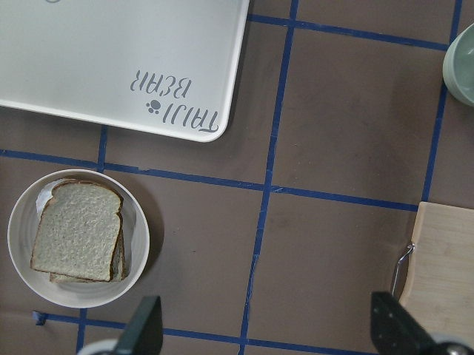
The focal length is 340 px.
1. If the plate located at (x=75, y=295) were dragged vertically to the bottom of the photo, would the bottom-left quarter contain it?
yes
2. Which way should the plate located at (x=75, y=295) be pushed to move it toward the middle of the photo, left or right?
right
